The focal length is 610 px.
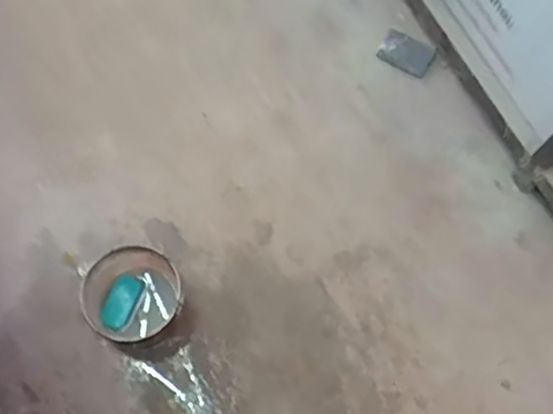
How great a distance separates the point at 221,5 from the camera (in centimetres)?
167.5

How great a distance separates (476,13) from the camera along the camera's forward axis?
1.486 m

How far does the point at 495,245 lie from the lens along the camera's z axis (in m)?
1.565

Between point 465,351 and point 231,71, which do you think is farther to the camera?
point 231,71

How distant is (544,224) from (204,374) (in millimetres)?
905

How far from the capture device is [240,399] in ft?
4.572

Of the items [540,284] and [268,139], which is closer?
[540,284]

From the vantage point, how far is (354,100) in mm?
1635

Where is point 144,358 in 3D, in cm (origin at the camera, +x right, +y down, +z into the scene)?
(-29.5, 33.8, 138.1)

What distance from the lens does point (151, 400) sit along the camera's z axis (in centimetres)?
134.7

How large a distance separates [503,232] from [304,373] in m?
0.624

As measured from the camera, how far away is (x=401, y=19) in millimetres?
1693

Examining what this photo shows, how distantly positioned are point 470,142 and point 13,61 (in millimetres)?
1272

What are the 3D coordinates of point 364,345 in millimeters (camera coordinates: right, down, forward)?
(205, 325, 1433)

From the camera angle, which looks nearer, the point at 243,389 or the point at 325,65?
the point at 243,389

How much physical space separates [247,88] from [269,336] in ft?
2.156

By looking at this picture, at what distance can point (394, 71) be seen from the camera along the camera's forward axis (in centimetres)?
164.7

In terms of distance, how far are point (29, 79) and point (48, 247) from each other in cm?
47.4

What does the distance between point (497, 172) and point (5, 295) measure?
1.260m

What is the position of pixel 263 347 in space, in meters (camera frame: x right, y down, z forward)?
(-0.030, 0.327, 1.429)

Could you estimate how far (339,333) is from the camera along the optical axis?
4.719 feet
